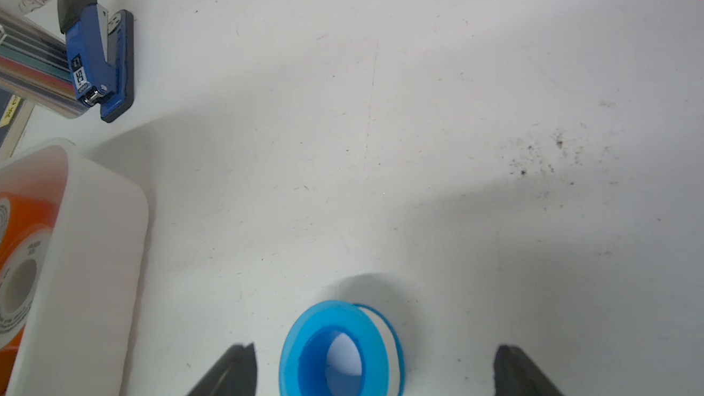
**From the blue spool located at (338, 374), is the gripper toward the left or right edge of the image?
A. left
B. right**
B

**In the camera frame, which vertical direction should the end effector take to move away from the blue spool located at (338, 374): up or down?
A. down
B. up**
B

